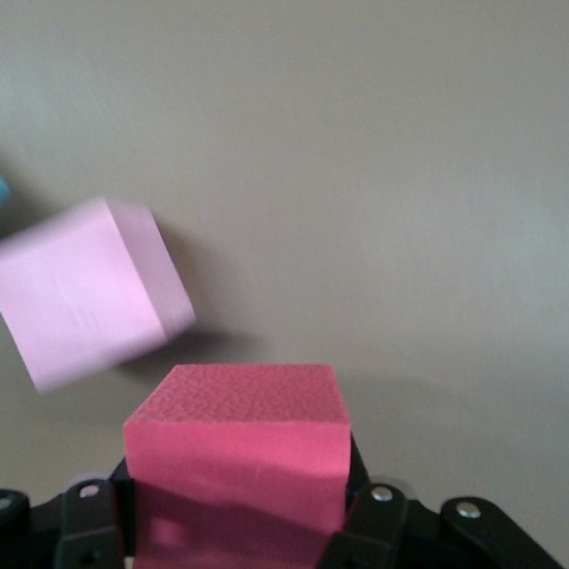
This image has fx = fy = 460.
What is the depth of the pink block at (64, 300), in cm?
20.9
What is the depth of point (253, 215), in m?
0.243
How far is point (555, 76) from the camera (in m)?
0.232
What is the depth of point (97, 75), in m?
0.237
